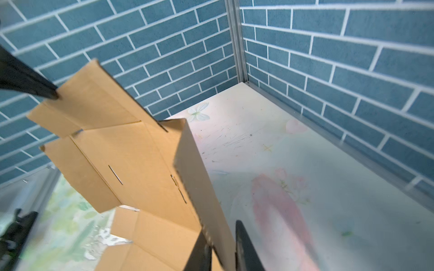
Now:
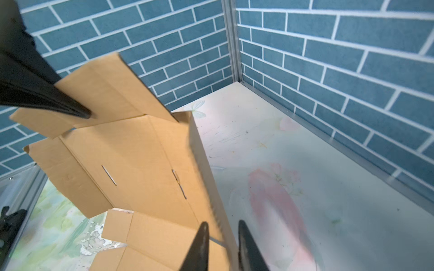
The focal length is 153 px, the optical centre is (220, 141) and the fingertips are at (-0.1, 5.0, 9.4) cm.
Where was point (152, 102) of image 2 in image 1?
[140, 111]
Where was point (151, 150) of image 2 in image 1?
[150, 155]
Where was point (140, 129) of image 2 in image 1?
[138, 134]
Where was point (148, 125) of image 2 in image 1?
[145, 131]
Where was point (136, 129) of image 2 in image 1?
[135, 134]
